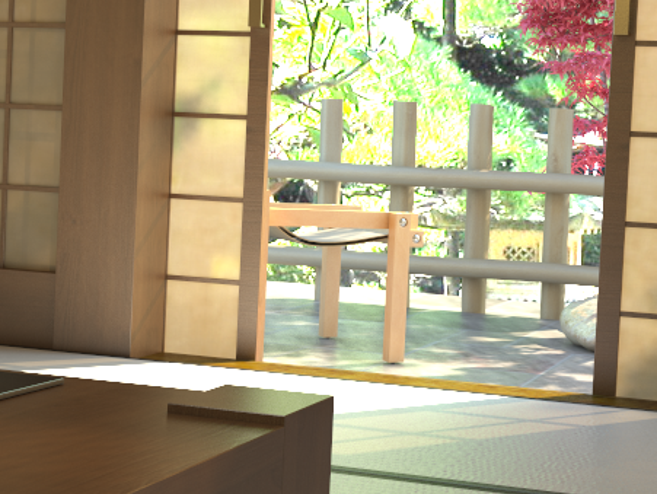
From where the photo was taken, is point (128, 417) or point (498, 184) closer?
point (128, 417)

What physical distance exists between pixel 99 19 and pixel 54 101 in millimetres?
329

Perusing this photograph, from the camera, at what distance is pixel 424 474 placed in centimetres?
253

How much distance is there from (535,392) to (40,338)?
1.53m

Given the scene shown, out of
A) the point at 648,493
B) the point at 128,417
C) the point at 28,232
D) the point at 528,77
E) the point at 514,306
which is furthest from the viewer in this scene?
the point at 528,77

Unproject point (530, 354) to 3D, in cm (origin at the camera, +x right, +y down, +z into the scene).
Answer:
(79, 42, 498)

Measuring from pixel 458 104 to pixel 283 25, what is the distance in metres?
1.45

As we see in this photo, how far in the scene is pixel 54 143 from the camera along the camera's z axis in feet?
13.3

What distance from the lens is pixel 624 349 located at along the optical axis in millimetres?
3534

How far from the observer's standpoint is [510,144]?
31.9 ft

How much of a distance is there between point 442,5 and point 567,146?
384cm

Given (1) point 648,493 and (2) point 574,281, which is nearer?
(1) point 648,493

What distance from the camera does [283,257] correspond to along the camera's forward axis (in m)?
6.63

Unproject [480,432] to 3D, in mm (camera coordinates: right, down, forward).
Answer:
(347, 424, 2951)

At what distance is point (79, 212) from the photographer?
3927 mm

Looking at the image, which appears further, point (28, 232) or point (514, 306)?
point (514, 306)

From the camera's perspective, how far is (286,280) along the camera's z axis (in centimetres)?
994

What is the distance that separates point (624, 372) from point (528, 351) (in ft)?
4.99

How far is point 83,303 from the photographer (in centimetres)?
394

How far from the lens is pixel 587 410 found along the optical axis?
3262 mm

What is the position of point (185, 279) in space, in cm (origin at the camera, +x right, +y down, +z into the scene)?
(-43, 10, 403)

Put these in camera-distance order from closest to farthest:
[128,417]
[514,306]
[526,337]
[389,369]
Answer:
[128,417]
[389,369]
[526,337]
[514,306]

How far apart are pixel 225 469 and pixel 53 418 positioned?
213 millimetres
